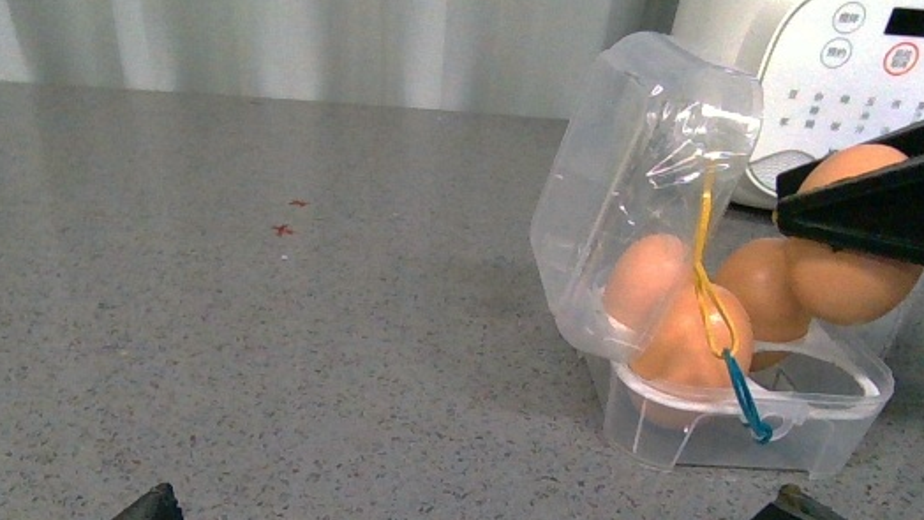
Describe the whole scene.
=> A clear plastic container with its lid raised sits on a speckled grey countertop and holds several brown eggs. A yellow and a blue band hang on the front of it, and a black object on the right is by another egg. A white appliance stands behind the container, and there are two small red marks on the counter to the left.
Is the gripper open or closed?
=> The gripper is open, with its two dark tips far apart at the bottom edge.
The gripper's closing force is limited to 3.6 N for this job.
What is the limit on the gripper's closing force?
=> The closing force is limited to 3.6 N.
Are the gripper fingertips closer than 13 cm to the egg at 856,274? True or false?
=> False.
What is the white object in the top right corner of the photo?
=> It is a white appliance with round buttons and a dark display on its front.
